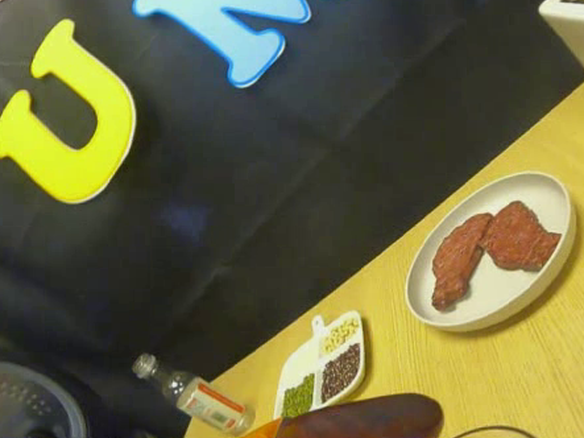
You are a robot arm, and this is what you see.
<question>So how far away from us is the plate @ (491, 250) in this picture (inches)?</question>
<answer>Looks like 16.1 inches.</answer>
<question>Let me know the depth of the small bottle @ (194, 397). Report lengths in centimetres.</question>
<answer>It's roughly 56.3 centimetres from the lens.</answer>
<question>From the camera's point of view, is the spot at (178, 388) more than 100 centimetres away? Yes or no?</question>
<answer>No.</answer>
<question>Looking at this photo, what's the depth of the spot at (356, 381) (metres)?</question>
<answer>The camera is 0.430 metres from the spot at (356, 381).</answer>
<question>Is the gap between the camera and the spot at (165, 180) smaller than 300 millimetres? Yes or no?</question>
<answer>No.</answer>
